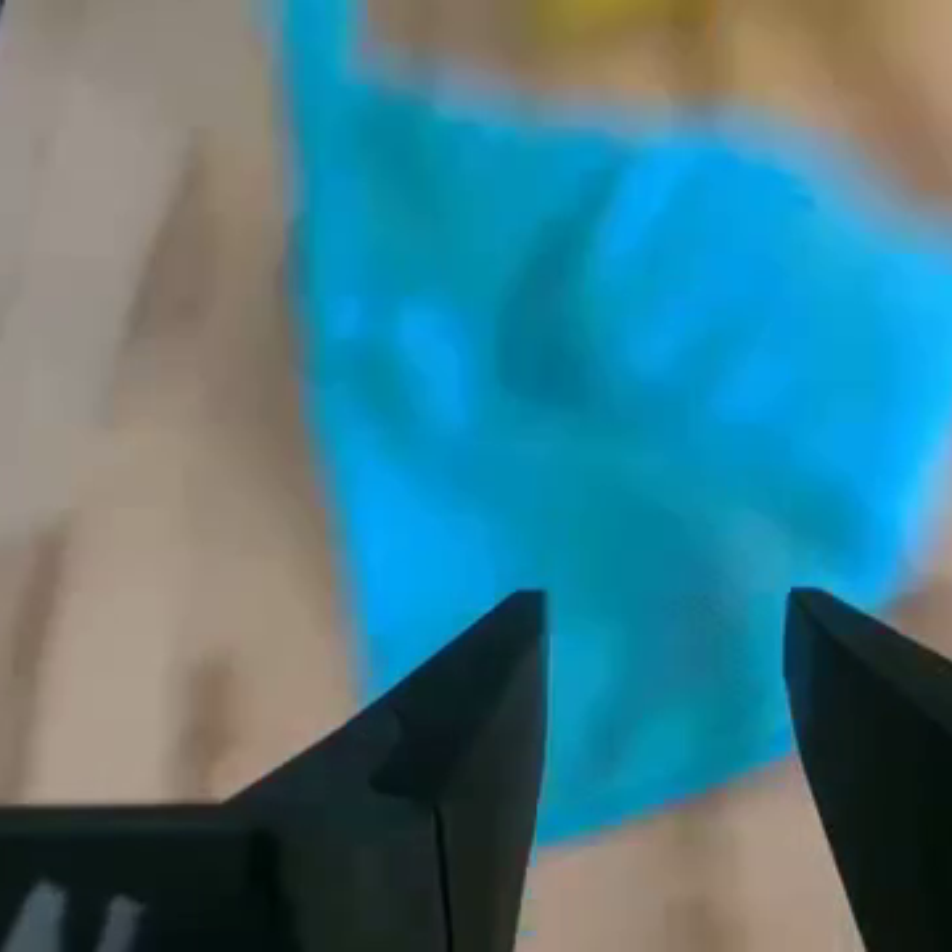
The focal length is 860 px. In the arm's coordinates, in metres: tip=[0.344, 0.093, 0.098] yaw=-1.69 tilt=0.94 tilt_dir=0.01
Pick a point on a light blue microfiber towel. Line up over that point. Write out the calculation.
Light blue microfiber towel: at (646, 331)
Where the gripper would land: (723, 803)
Gap right in the picture ≈ -0.012 m
Gap up in the picture ≈ 0.140 m
Picture right, in the arm's axes = (cos(yaw), sin(yaw)) = (cos(-1.69), sin(-1.69)) = (-0.119, -0.993)
Picture up, in the arm's axes = (-sin(yaw), cos(yaw)) = (0.993, -0.119)
Move = gap right * picture right + gap up * picture up = -0.012 * (-0.119, -0.993) + 0.140 * (0.993, -0.119) = (0.140, -0.005) m
Target = tip + move = (0.344, 0.093) + (0.140, -0.005) = (0.484, 0.088) m
Length of the move = sqrt(0.140^2 + (-0.005)^2) = 0.140 m
Lined up to begin with (within 0.02 m)? 0.140 >= 0.02, so no
